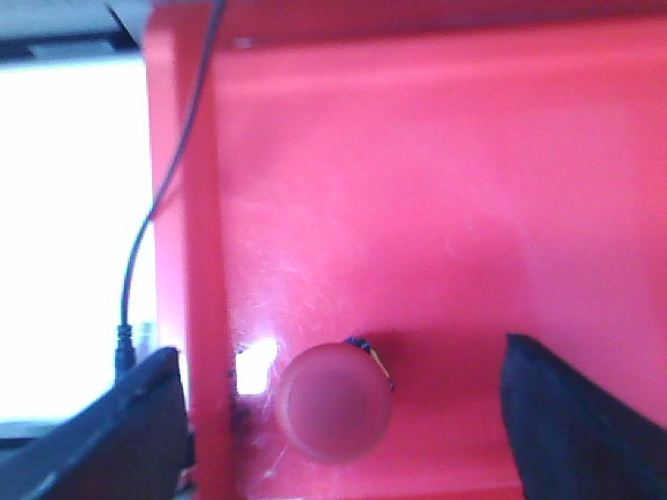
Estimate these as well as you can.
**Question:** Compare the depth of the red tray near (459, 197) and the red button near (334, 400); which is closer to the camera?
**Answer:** The closer one is the red button.

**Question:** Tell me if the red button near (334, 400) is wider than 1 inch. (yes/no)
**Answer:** Yes

